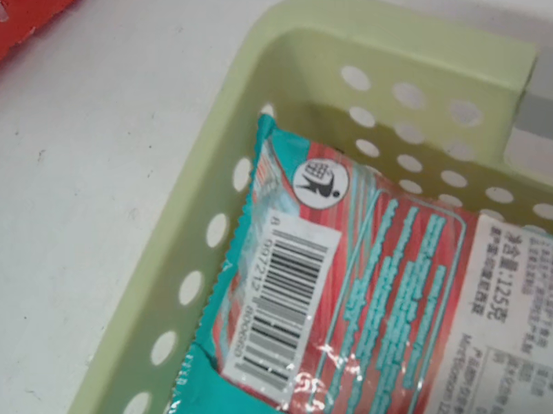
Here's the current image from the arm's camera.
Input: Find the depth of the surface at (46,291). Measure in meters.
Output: 0.208 meters.
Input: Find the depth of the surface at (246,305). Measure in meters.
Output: 0.109 meters.
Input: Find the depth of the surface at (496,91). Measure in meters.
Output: 0.095 meters.
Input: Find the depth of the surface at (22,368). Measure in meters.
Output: 0.199 meters.
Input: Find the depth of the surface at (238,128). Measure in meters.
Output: 0.120 meters.
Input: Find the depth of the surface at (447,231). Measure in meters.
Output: 0.100 meters.
